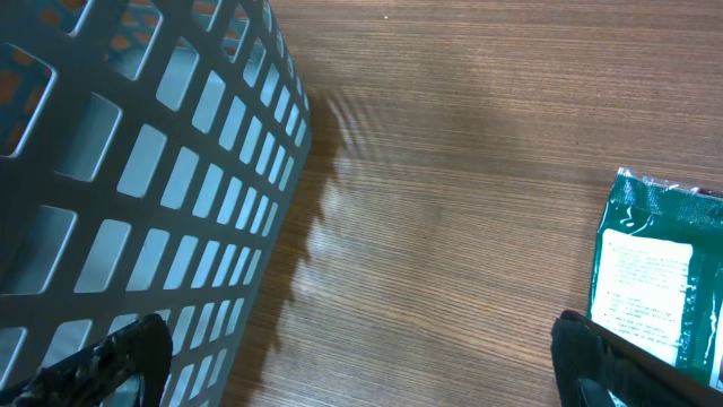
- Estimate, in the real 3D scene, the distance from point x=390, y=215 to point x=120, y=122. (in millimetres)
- 213 millimetres.
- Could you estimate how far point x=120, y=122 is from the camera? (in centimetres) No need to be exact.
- 13 centimetres.
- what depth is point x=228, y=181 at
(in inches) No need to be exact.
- 8 inches.
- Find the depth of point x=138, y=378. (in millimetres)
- 79 millimetres.
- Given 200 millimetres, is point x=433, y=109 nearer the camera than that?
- No.
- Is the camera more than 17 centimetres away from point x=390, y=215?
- Yes.
